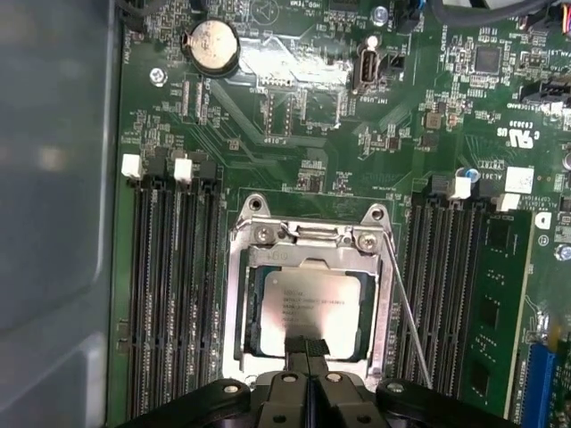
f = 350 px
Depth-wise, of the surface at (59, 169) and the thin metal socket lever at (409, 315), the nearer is the surface at (59, 169).
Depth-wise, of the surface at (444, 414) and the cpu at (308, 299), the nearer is the surface at (444, 414).
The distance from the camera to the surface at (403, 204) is 0.166 m.
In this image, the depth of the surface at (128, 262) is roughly 0.160 m.
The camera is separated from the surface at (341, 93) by 0.160 m.
